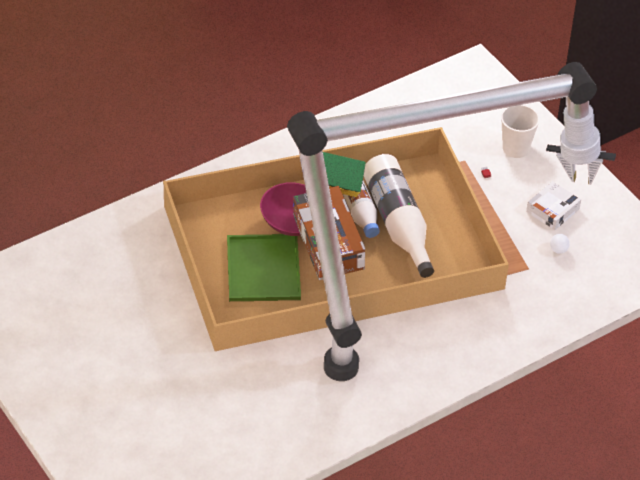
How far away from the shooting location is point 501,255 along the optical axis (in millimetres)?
4198

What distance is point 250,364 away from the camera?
4087 millimetres

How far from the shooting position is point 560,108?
5673 mm

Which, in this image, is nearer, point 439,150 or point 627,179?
point 439,150

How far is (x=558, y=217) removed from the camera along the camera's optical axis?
14.214ft

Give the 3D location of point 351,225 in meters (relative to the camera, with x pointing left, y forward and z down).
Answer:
(-0.062, 4.183, -0.029)

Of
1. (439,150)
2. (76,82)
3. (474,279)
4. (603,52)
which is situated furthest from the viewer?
(76,82)

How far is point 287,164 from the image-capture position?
14.342 feet

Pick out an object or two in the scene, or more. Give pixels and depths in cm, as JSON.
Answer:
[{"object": "tray", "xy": [263, 268], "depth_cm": 424.6}, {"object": "ball", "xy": [559, 243], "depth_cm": 427.9}]

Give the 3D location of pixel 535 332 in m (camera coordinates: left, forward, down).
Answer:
(-0.423, 4.164, 0.182)

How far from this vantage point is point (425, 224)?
4.274m

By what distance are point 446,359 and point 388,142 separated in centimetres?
54.0

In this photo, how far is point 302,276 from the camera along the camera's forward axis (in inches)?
166.91

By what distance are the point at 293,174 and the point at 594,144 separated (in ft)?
2.557

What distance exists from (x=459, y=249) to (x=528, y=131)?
0.310m

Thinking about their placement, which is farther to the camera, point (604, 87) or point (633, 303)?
point (604, 87)

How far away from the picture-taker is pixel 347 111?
4566 millimetres

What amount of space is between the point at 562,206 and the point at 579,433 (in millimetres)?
903
